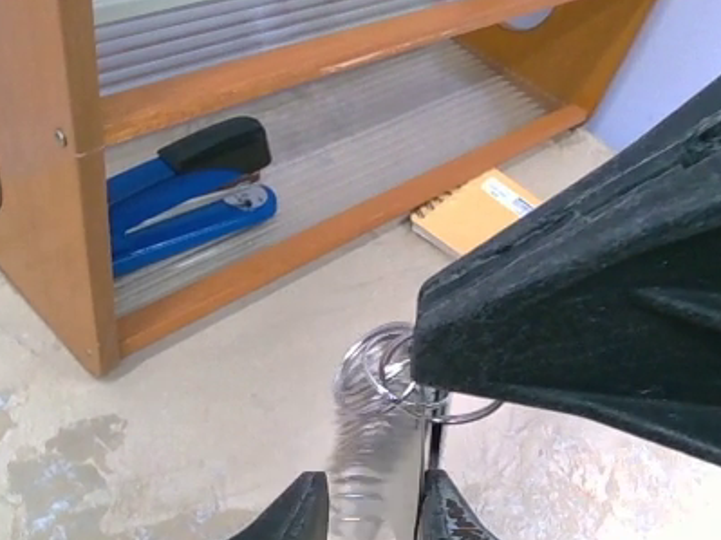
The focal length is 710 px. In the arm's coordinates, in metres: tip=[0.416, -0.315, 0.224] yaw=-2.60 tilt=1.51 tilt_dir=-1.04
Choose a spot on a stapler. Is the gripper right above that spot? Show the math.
Stapler: at (192, 195)
Spot straight below the gripper: (373, 487)
Error right in the image ≈ -0.085 m
Error up in the image ≈ 0.266 m
Image right, in the arm's axes = (cos(yaw), sin(yaw)) = (cos(-2.60), sin(-2.60)) = (-0.857, -0.516)
Image up, in the arm's axes = (-sin(yaw), cos(yaw)) = (0.516, -0.857)
Move = error right × image right + error up × image up = -0.085 × (-0.857, -0.516) + 0.266 × (0.516, -0.857) = (0.210, -0.184) m
New position = tip + move = (0.416, -0.315) + (0.210, -0.184) = (0.626, -0.499) m
Distance to move = √(0.210² + (-0.184)²) = 0.279 m
Lined up (within 0.02 m)? 0.279 ≥ 0.02, so no
